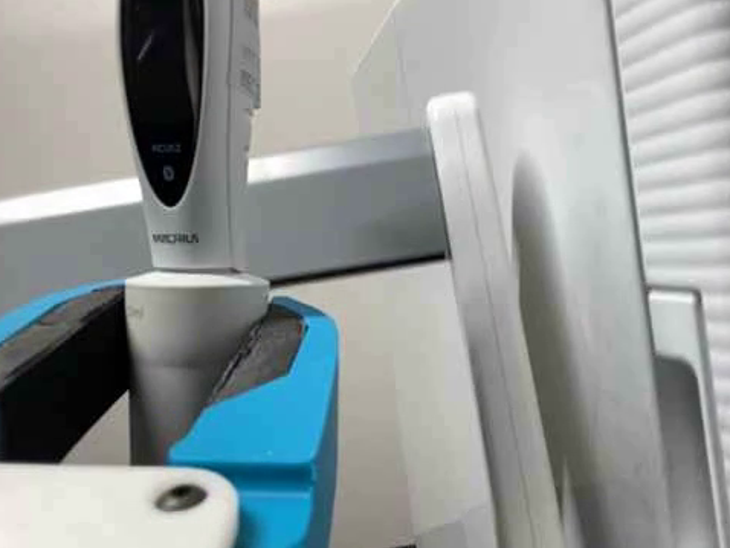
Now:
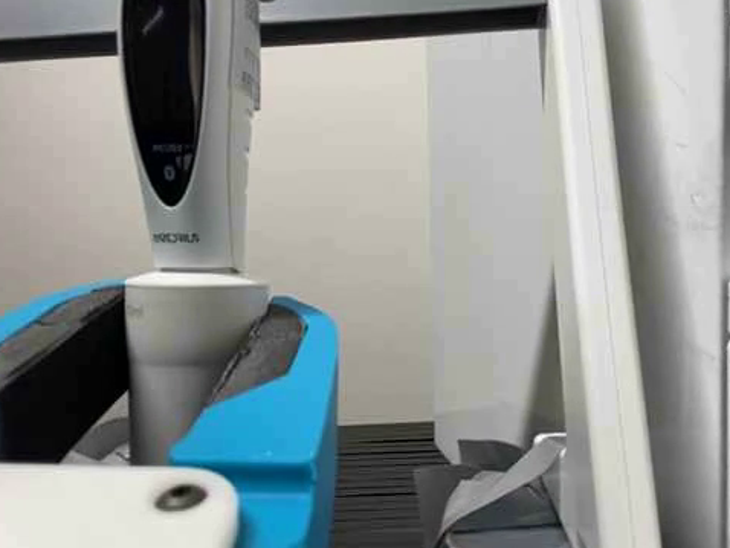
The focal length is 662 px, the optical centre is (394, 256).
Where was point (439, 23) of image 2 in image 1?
[336, 274]
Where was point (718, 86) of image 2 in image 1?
[645, 355]
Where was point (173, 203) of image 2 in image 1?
on the gripper
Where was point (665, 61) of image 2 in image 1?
[587, 303]
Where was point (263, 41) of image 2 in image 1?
hidden
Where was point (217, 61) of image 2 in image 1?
moved
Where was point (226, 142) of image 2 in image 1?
moved
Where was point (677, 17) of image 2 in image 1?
[592, 262]
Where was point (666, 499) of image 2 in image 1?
out of view
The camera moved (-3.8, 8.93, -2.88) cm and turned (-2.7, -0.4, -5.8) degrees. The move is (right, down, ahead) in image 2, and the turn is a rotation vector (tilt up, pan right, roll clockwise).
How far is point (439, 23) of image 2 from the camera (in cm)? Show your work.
Match in image 1: (336, 274)
Lens distortion: small
Without the rotation = (336, 274) rotated by (2.7, 0.4, 5.8) degrees = (341, 237)
Disparity in y = 237 - 23 = 214 px
Pixels from centre = 237 - 256 = -19 px
Depth = (focal length * move down - pixels from centre * move ahead) / disparity = (662 * 8.93 - (-19) * (-2.88)) / 214 = (5911.66 - 54.72) / 214 = 5856.94 / 214 = 27.4 cm
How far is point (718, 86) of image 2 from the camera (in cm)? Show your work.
Match in image 1: (645, 355)
Lens distortion: small
Without the rotation = (645, 355) rotated by (2.7, 0.4, 5.8) degrees = (639, 348)
Disparity in y = 348 - 86 = 262 px
Pixels from centre = 348 - 256 = 92 px
Depth = (focal length * move down - pixels from centre * move ahead) / disparity = (662 * 8.93 - 92 * (-2.88)) / 262 = (5911.66 - (-264.96)) / 262 = 6176.62 / 262 = 23.6 cm
